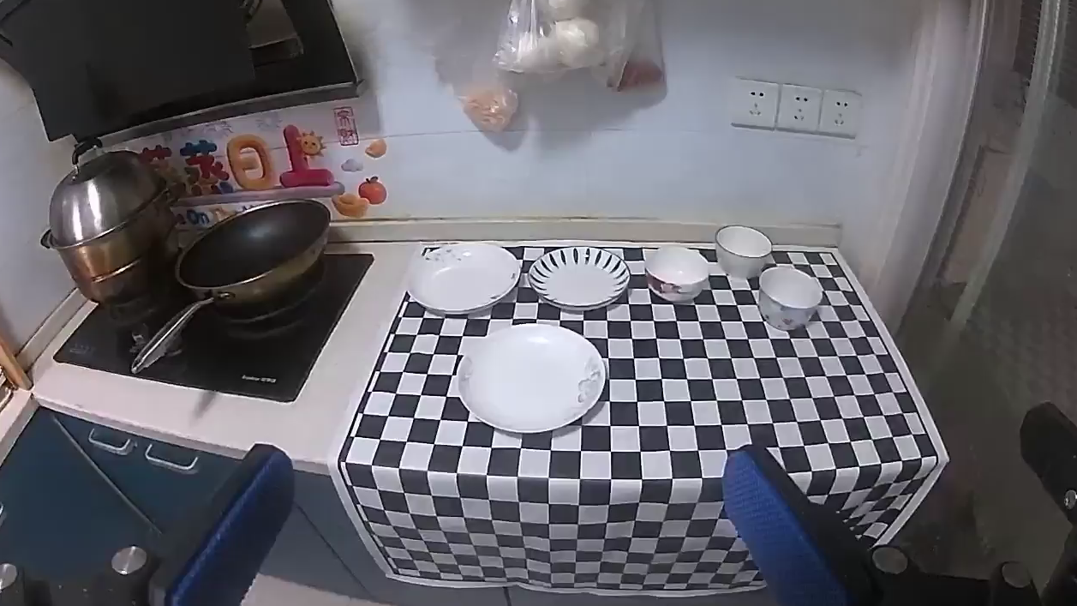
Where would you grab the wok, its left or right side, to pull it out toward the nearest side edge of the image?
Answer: left
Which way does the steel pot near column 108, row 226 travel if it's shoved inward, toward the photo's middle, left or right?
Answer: right
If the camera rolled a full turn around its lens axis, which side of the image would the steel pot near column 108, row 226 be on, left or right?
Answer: left
